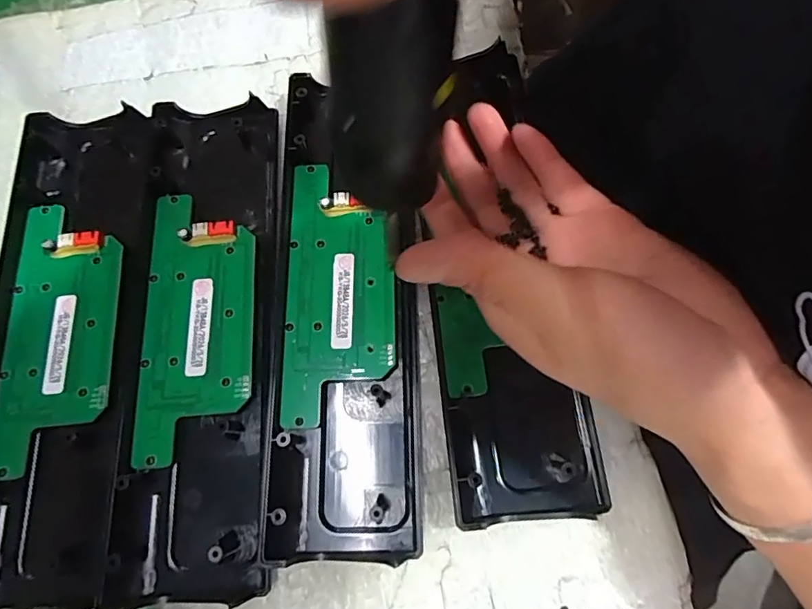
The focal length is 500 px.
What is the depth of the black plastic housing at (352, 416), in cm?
24.8
